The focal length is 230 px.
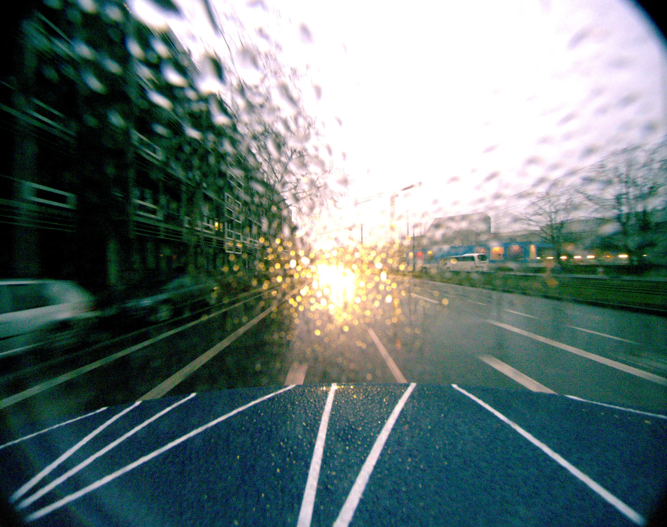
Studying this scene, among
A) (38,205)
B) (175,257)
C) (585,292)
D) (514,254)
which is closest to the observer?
(585,292)

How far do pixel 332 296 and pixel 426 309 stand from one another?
5306mm

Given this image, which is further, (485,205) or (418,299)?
(485,205)

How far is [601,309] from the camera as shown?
7232 millimetres

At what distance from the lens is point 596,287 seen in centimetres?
1324

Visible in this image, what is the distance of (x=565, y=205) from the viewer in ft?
104

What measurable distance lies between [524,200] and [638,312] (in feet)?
132

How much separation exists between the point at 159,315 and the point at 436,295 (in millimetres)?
11328

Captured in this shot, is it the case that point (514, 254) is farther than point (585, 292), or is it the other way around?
point (514, 254)

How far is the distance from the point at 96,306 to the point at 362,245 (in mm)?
47561

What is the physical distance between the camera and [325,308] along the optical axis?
29.8 ft

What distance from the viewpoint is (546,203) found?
35621 mm

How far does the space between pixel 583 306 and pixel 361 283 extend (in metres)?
13.2

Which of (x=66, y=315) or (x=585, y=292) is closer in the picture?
(x=66, y=315)

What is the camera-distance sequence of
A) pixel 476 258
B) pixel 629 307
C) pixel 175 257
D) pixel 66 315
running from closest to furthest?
1. pixel 66 315
2. pixel 629 307
3. pixel 175 257
4. pixel 476 258

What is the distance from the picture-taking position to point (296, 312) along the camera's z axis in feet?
28.4

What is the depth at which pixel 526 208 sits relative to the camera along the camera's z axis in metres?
35.9

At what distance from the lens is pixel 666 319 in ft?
19.4

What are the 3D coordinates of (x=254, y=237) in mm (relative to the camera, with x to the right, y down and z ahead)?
(-12168, -4363, 35626)

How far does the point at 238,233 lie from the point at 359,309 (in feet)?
82.8

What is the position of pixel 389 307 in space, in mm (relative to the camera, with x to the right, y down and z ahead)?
(2060, 1569, 8824)

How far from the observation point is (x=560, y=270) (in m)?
32.6

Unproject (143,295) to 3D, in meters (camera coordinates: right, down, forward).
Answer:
(-5.64, 0.86, 6.92)
